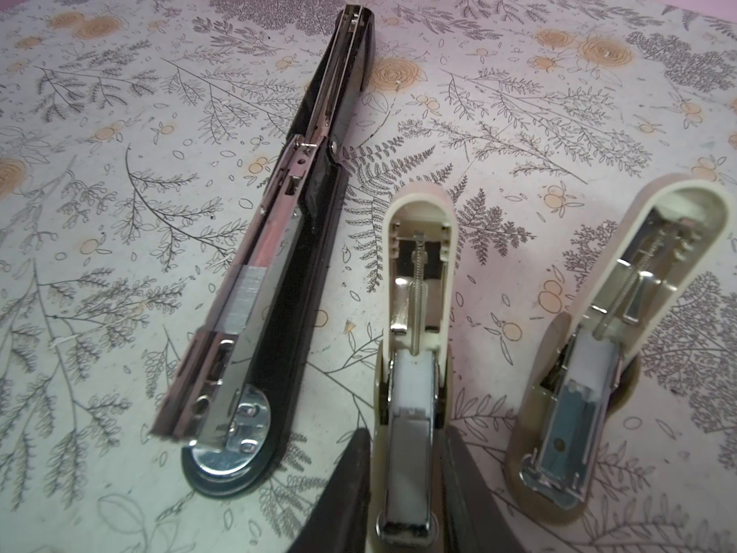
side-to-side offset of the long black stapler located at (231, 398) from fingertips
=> 0.055 meters left
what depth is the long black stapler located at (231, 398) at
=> 0.101 meters
